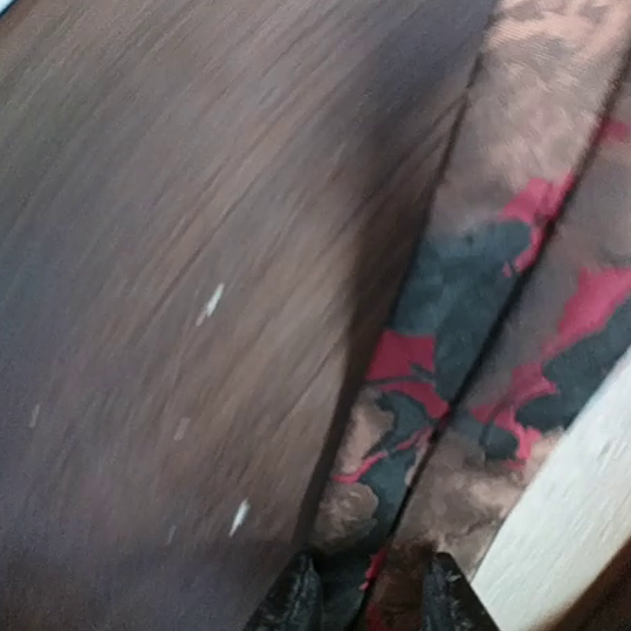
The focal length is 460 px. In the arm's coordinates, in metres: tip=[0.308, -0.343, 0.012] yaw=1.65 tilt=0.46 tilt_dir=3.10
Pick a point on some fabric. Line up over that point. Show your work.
Fabric: pixel (624, 141)
Where the gripper would land: (372, 572)
Offset right in the image ≈ 0.064 m
Offset up in the image ≈ 0.102 m
Image right, in the arm's axes = (cos(yaw), sin(yaw)) = (cos(1.65), sin(1.65)) = (-0.079, 0.997)
Image up, in the arm's axes = (-sin(yaw), cos(yaw)) = (-0.997, -0.079)
Move = offset right × image right + offset up × image up = 0.064 × (-0.079, 0.997) + 0.102 × (-0.997, -0.079) = (-0.107, 0.056) m
Goal = tip + move = (0.308, -0.343) + (-0.107, 0.056) = (0.201, -0.287) m
Length of the move = √((-0.107)² + 0.056²) = 0.121 m
Lined up to begin with (within 0.02 m)? 0.121 ≥ 0.02, so no
